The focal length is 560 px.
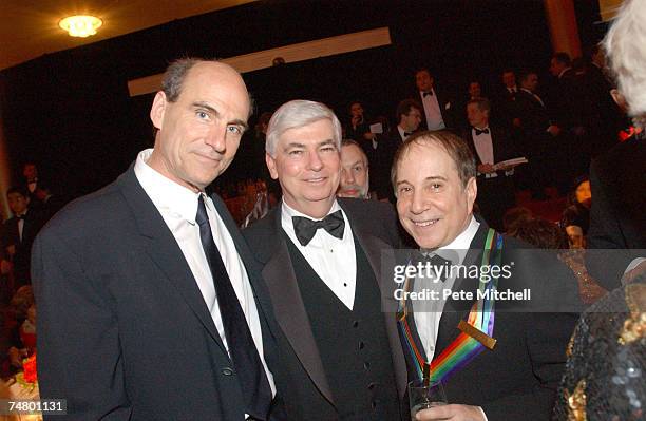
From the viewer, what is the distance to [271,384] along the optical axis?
2.18m

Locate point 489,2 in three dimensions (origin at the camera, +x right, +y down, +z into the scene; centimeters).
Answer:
(372, -465, 1251)

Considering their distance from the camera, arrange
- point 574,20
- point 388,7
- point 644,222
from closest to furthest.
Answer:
point 644,222, point 574,20, point 388,7

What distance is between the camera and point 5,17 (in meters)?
9.97

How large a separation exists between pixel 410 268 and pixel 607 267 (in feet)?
3.19

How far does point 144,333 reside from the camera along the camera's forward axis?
1751 mm

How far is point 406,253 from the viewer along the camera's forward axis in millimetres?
2541

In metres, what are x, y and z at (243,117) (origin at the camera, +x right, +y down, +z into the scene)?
(-0.31, -0.36, 2.19)

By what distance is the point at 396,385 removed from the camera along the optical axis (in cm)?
241

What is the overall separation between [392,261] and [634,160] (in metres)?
1.21

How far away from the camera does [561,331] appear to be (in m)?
1.78

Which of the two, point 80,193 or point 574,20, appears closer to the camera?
point 574,20

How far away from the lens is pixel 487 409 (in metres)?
1.82

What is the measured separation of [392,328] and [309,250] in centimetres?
50

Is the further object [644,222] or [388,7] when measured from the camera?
[388,7]

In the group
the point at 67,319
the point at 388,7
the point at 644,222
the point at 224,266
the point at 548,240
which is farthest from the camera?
the point at 388,7

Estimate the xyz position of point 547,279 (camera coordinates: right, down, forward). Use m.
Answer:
(0.74, 0.23, 1.84)

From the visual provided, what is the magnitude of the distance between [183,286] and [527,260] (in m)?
1.18

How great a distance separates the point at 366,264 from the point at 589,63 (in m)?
6.26

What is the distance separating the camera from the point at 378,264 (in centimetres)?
251

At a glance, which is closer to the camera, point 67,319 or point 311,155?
point 67,319

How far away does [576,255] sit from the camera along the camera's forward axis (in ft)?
11.5

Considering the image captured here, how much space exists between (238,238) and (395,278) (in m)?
0.70
